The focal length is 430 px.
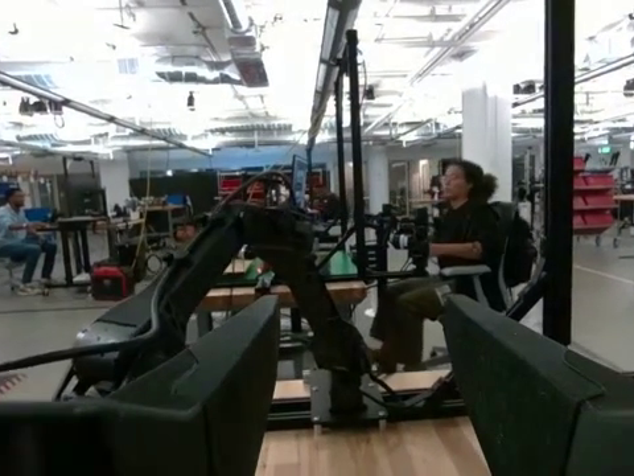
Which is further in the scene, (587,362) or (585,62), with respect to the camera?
(585,62)

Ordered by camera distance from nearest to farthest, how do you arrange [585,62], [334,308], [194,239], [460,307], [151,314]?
1. [460,307]
2. [151,314]
3. [194,239]
4. [334,308]
5. [585,62]

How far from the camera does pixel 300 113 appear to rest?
5.413 m

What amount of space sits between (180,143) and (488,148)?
11.930ft

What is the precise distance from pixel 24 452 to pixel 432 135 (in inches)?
214.39

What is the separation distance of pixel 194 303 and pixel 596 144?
20.104 ft

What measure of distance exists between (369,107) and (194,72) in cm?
206.4

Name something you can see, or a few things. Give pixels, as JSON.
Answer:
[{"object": "seated person", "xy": [452, 251]}]

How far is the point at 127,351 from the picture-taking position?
33.2 cm

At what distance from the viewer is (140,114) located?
17.518 ft

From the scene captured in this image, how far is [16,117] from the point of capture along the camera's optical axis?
5.059 m

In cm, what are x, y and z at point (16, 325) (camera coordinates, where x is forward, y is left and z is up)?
(389.7, 271.3, -79.5)

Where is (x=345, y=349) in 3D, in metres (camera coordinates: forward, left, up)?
(0.679, -0.046, -0.178)

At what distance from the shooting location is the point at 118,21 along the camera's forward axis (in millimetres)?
4012

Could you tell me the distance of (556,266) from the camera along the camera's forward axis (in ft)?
2.291

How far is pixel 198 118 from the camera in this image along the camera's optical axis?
537.6 centimetres

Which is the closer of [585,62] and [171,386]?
[171,386]

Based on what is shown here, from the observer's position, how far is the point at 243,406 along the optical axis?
73 mm
